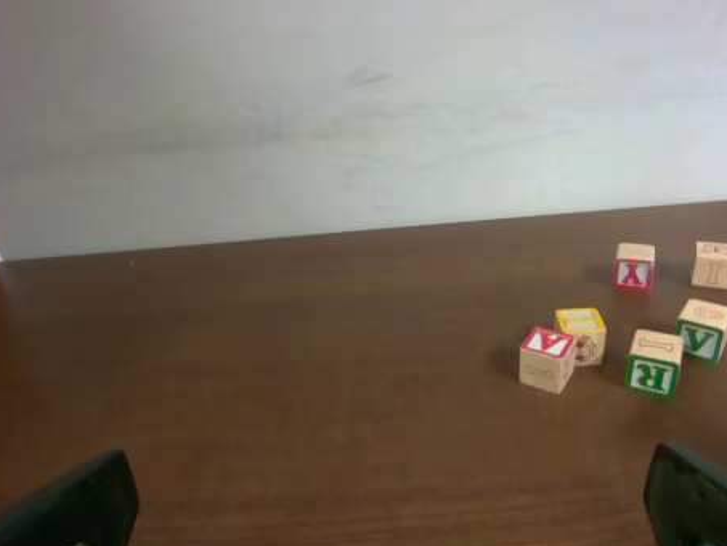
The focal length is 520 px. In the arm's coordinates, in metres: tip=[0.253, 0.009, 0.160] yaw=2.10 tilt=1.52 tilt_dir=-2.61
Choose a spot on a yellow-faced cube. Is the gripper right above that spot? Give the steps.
Yellow-faced cube: at (716, 265)
Going straight down, the gripper lands: below the picture
Error right in the picture ≈ 0.259 m
Error up in the picture ≈ 0.322 m
Picture right, in the arm's axes = (cos(yaw), sin(yaw)) = (cos(2.10), sin(2.10)) = (-0.505, 0.863)
Picture up, in the arm's axes = (-sin(yaw), cos(yaw)) = (-0.863, -0.505)
Move = error right × picture right + error up × picture up = 0.259 × (-0.505, 0.863) + 0.322 × (-0.863, -0.505) = (-0.409, 0.061) m
Target = tip + move = (0.253, 0.009) + (-0.409, 0.061) = (-0.156, 0.070) m
Distance to move = √((-0.409)² + 0.061²) = 0.414 m
Lined up (within 0.02 m)? 0.414 ≥ 0.02, so no
